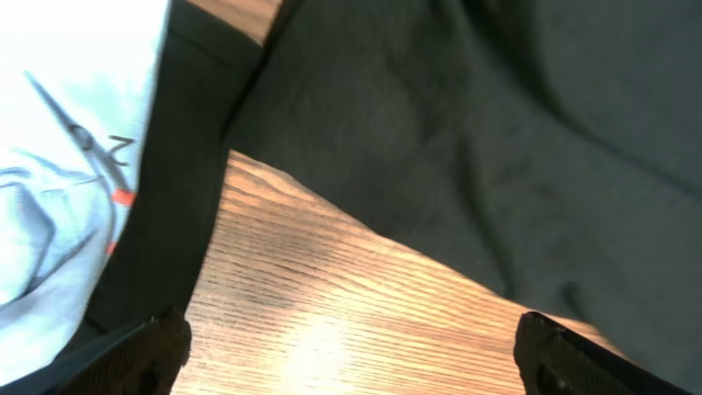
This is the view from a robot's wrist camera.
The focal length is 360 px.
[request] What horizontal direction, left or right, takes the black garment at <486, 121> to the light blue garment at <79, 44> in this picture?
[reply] Left.
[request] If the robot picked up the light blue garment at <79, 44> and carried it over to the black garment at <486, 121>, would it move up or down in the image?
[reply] Down.
